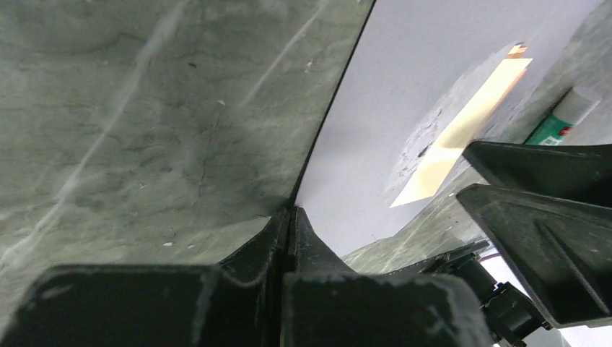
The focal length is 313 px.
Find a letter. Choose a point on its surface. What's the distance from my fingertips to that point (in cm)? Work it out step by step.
Where the fingertips would meet: pixel (292, 212), depth ~ 14.9 cm
Letter: pixel (462, 130), depth ~ 18.7 cm
Ahead = object depth - fingertip depth = 18.7 - 14.9 = 3.8 cm
Right of the fingertips ~ 10.1 cm
Down from the fingertips ~ -4.4 cm
Total distance = sqrt(ahead**2 + right**2 + down**2) = sqrt(3.8**2 + 10.1**2 + (-4.4)**2) = 11.7 cm
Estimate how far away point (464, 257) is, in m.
0.519
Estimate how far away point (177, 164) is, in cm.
10.1
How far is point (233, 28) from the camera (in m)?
0.079
